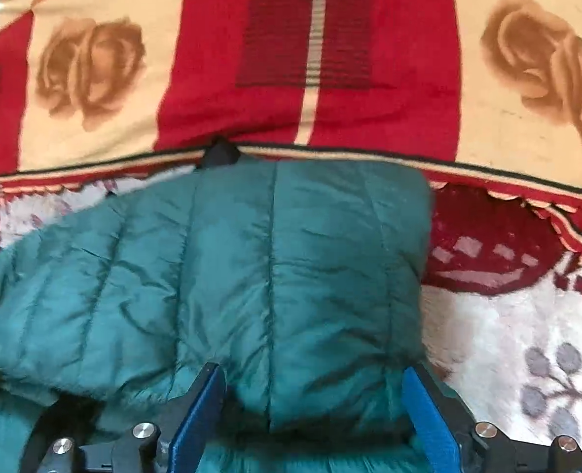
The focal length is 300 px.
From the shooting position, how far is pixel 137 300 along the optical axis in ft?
0.421

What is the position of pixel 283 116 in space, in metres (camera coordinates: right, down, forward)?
(-0.007, -0.107, 0.256)

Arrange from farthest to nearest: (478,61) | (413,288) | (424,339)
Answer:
(478,61) > (424,339) > (413,288)

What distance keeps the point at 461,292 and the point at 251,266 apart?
14.5 cm

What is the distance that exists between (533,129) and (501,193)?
7.8 cm

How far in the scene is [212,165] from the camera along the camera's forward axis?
257 millimetres

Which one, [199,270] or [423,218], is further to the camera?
[423,218]

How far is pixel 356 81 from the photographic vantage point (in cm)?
24.1

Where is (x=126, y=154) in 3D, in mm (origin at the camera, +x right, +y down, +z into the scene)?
(-168, -90, 273)

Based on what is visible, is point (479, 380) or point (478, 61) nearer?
point (479, 380)

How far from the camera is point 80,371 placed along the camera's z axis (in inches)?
4.25

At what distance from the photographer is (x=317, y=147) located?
0.856 ft

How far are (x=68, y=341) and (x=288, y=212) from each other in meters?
0.130

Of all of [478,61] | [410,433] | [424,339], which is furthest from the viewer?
[478,61]

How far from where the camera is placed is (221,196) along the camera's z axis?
0.172m

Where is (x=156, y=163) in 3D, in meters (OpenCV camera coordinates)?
(-0.131, -0.076, 0.274)

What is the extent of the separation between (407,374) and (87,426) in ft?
0.548

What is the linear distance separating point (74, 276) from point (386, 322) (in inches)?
6.51

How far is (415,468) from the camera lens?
8.7 cm

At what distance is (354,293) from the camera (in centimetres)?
12.4

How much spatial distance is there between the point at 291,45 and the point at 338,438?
29.5 cm

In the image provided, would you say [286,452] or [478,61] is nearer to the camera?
[286,452]

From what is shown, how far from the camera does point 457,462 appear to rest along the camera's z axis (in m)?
0.051
